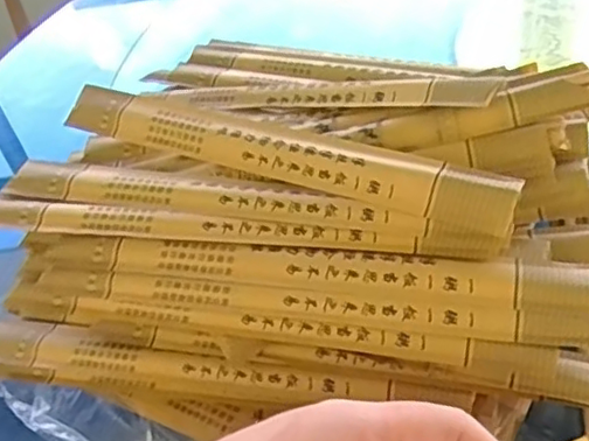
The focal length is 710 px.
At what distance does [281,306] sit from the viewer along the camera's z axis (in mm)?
324

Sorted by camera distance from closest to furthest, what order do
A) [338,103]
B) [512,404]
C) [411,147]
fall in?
[512,404]
[411,147]
[338,103]

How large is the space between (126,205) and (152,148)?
4.7 cm

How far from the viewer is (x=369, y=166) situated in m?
0.337

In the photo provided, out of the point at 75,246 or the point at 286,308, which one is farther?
the point at 75,246

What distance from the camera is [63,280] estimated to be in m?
0.355

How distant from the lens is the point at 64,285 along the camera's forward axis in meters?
0.354

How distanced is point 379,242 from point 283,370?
0.076 m

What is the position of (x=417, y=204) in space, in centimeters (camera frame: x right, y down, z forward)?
(5.7, -0.7, 32.4)

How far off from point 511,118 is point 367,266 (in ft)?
0.343

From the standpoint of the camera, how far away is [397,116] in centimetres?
36.3

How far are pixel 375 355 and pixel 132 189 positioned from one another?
0.502ft

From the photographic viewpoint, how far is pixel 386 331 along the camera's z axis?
313mm

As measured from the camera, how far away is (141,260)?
0.346 metres

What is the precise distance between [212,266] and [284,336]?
4.8cm

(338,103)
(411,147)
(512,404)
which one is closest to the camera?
(512,404)

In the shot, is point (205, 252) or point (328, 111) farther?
point (328, 111)

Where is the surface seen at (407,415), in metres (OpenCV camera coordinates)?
(0.039, 0.067, 0.240)

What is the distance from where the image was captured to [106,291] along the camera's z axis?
0.345m

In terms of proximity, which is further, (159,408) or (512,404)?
(159,408)

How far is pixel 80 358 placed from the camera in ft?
1.216

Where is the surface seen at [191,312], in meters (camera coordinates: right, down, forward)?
(-0.049, 0.044, 0.336)

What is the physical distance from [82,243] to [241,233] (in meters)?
0.082
